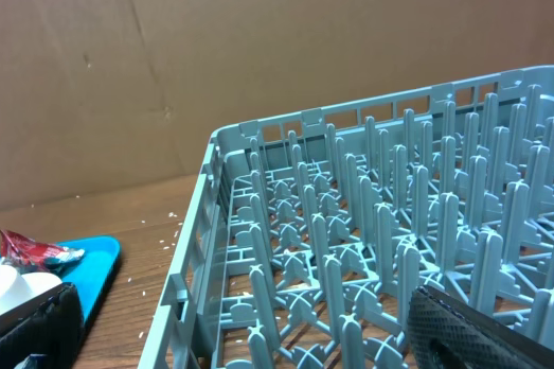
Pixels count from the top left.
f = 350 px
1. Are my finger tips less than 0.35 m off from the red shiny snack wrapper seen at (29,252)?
No
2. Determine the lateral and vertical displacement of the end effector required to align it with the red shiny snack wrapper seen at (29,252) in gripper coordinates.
Left by 0.277 m; down by 0.199 m
